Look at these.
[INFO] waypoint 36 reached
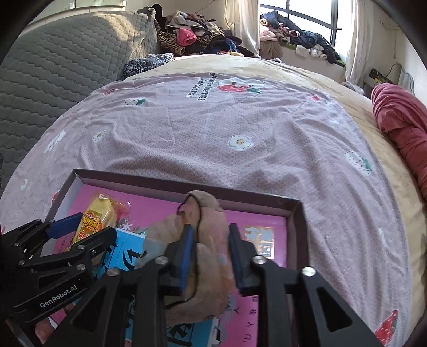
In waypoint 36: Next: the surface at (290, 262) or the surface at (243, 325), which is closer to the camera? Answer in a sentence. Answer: Pretty sure it's the surface at (243, 325).
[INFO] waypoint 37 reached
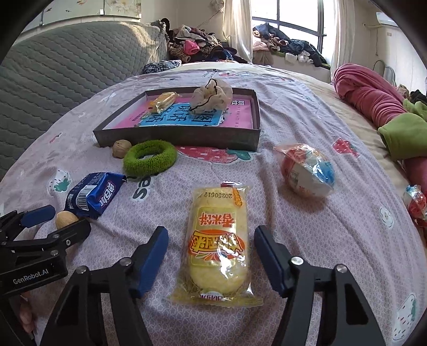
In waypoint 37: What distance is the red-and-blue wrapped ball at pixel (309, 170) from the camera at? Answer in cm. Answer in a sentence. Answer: I'd say 12.9 centimetres.
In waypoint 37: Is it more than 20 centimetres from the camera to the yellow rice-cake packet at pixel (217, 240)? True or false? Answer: False.
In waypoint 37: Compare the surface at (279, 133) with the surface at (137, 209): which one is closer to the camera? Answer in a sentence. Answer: The nearer one is the surface at (137, 209).
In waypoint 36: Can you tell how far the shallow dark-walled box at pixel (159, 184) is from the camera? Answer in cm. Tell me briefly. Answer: Somewhere near 17.0 centimetres.
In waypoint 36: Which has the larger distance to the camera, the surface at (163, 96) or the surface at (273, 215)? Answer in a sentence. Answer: It would be the surface at (163, 96).
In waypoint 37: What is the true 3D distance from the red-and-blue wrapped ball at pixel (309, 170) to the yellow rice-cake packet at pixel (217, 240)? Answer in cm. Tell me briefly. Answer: Close to 10.2 centimetres.
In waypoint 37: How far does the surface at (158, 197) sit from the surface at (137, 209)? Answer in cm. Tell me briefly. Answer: Roughly 2.5 centimetres.
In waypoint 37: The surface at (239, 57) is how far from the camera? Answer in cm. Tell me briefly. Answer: Depth: 160.6 centimetres.
